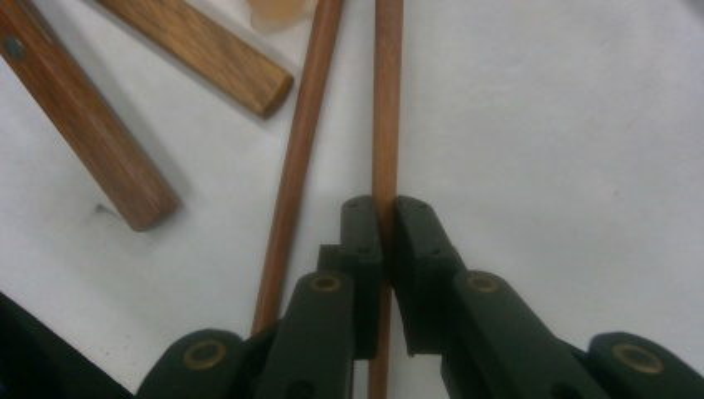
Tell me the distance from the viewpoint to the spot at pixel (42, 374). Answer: About 5.0 inches from the camera.
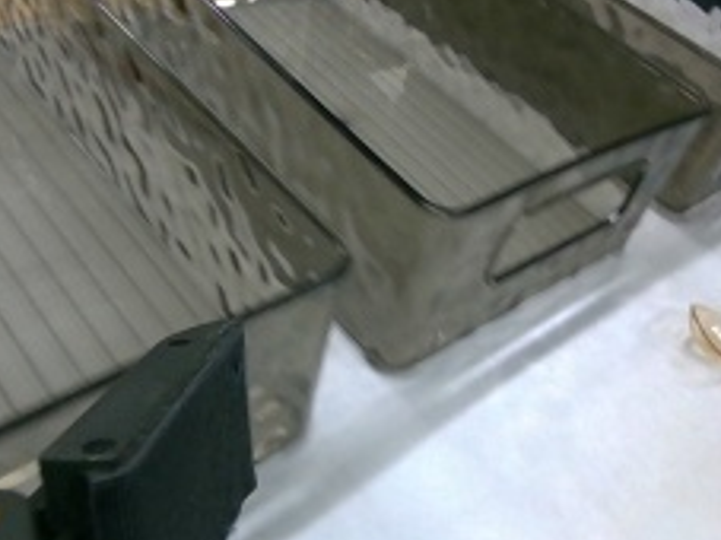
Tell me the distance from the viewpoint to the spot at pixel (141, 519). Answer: About 2.7 inches from the camera.
